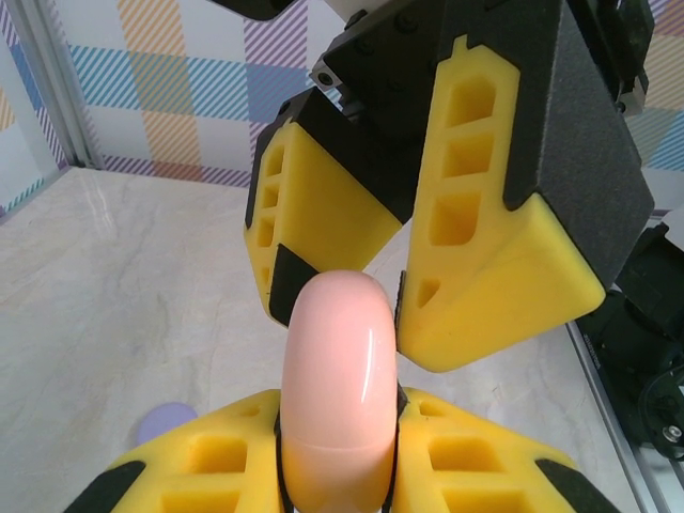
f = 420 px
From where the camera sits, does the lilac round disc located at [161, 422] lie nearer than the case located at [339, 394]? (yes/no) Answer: no
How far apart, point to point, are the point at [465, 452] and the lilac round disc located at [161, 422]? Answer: Measured in 3D, the distance from the point at [465, 452] to the lilac round disc located at [161, 422] is 32.8 centimeters.
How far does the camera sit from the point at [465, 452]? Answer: The z-distance from the camera to the point at [465, 452] is 6.7 centimeters.
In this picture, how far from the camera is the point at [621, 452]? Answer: The point at [621, 452] is at a depth of 36.3 centimeters.
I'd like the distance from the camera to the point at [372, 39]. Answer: Along the camera's viewing axis, the point at [372, 39] is 11.9 centimeters out.
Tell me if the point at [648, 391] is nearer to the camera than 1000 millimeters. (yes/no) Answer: yes
